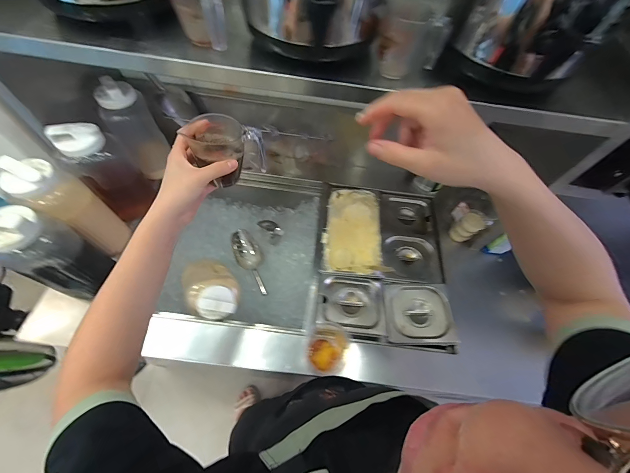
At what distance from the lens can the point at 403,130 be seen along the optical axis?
27.8 cm

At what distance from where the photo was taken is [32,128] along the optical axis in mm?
589

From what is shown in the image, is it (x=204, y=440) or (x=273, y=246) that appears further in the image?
(x=204, y=440)

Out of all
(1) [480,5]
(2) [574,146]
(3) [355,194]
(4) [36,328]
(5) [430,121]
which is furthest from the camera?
(3) [355,194]

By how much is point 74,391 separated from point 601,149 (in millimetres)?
842

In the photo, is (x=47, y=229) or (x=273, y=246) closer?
(x=47, y=229)

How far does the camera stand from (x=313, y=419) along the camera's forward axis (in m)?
0.261

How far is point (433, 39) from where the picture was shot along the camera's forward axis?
1.367 ft

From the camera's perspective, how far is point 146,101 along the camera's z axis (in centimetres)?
77.0

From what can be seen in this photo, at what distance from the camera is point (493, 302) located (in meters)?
0.755

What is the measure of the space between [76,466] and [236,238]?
2.574 ft

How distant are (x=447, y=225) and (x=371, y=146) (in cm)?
69.8

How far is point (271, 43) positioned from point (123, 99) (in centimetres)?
45.7

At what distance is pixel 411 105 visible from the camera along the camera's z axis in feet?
0.746

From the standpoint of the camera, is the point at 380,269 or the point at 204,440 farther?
the point at 204,440

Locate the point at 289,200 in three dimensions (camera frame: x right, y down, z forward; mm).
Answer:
(-95, -137, 1022)

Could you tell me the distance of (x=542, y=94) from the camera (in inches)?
16.84

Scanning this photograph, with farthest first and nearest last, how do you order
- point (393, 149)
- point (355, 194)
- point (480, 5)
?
point (355, 194) > point (480, 5) > point (393, 149)

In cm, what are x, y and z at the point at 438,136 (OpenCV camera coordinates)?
(10.3, -8.4, 22.6)

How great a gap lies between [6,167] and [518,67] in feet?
3.043

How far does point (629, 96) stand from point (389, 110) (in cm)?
51.3

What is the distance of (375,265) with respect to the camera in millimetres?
756

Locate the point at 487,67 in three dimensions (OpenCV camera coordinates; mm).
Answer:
(263, -257, 413)
